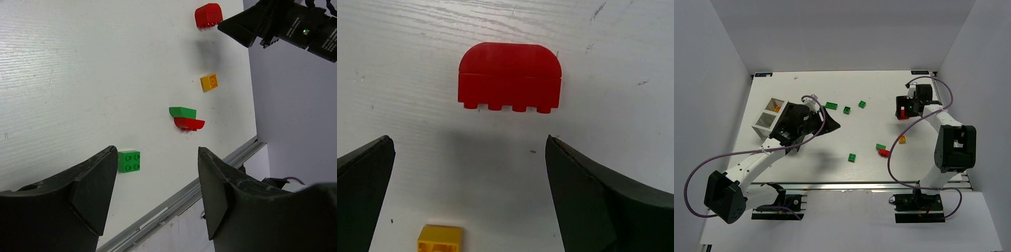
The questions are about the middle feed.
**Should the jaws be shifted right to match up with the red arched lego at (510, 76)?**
yes

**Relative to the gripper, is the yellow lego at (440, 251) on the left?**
yes

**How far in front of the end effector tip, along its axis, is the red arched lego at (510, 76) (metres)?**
0.046 m

